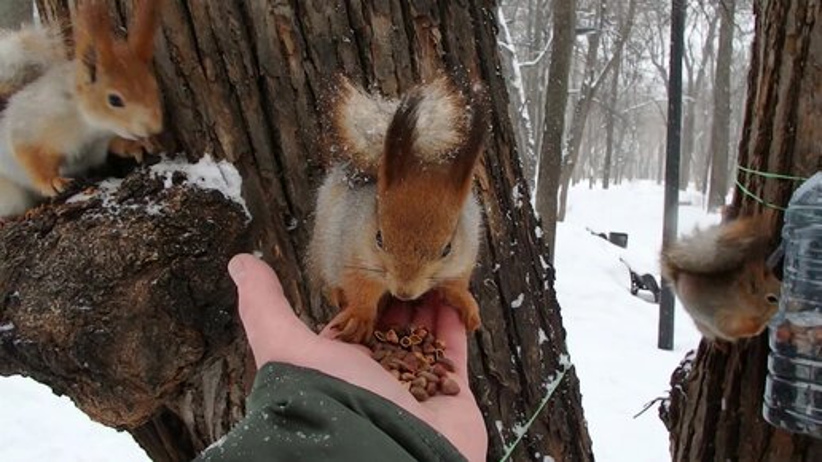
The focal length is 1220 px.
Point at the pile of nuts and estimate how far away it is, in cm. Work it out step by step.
Pixel: (414, 360)
Opposite edges: (375, 332), (457, 392)
Span in pixels = sqrt((457 - 375)^2 + (392 - 332)^2) = 102 px
Actual span ≈ 7.2 cm
Distance from the camera = focal length * actual span / span in pixels = 1220 * 7.2 / 102 = 86.1 cm
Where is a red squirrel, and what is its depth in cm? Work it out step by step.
Pixel: (399, 203)
Opposite edges: (364, 340), (430, 82)
Span in pixels = sqrt((430 - 364)^2 + (340 - 82)^2) = 266 px
Actual span ≈ 17.8 cm
Distance from the camera = focal length * actual span / span in pixels = 1220 * 17.8 / 266 = 81.6 cm
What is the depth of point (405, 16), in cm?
93.8
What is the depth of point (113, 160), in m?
1.002
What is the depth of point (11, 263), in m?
0.932
